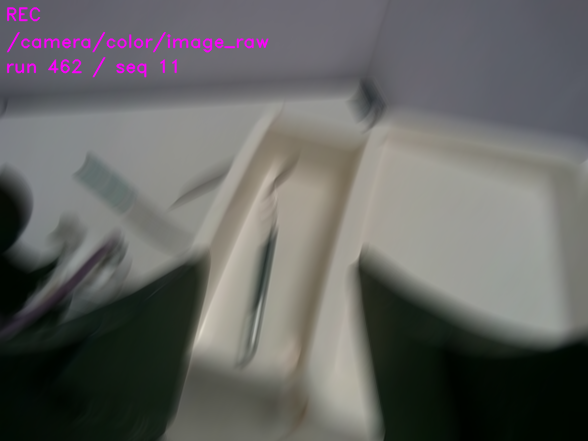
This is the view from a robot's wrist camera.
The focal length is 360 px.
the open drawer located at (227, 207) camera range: 30 centimeters.
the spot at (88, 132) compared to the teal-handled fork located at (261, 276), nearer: The teal-handled fork located at (261, 276).
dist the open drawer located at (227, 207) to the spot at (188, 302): 18 centimeters.
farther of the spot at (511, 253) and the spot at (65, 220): The spot at (65, 220).
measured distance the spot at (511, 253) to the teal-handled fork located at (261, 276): 21 centimeters.
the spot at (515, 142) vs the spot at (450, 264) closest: The spot at (450, 264).
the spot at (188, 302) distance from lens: 13 centimeters.
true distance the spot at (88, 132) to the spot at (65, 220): 18 centimeters.
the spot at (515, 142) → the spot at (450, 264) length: 14 centimeters.
